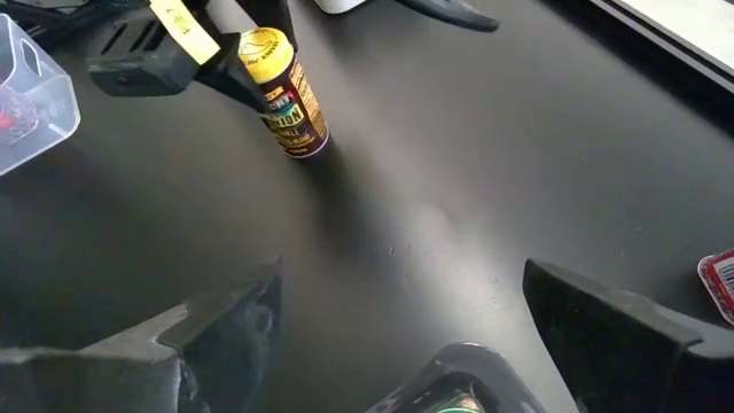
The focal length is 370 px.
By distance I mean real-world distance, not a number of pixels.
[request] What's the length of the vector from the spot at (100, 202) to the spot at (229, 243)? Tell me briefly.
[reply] Approximately 16.6 cm.
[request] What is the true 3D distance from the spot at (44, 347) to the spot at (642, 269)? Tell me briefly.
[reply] Estimated: 48.5 cm.
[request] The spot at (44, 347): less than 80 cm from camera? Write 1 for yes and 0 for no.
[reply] 1
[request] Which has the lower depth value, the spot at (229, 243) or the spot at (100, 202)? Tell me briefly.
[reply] I'd say the spot at (229, 243).
